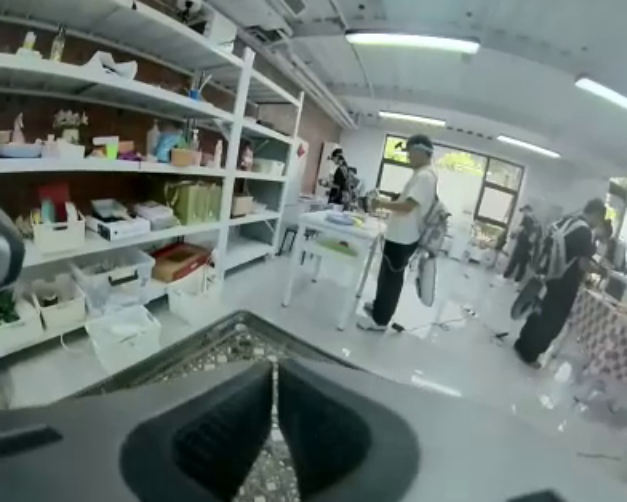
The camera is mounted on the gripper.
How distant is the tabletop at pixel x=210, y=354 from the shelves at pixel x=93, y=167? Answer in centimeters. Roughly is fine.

Close to 107 cm.

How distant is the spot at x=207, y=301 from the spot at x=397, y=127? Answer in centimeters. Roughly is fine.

Close to 534 cm.

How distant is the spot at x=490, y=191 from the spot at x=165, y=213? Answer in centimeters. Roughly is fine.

Close to 602 cm.

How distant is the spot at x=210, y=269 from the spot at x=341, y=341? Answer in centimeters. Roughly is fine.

Close to 122 cm.

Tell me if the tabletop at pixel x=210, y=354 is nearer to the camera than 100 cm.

yes

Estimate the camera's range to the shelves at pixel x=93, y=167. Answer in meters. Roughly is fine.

0.82 m or so.

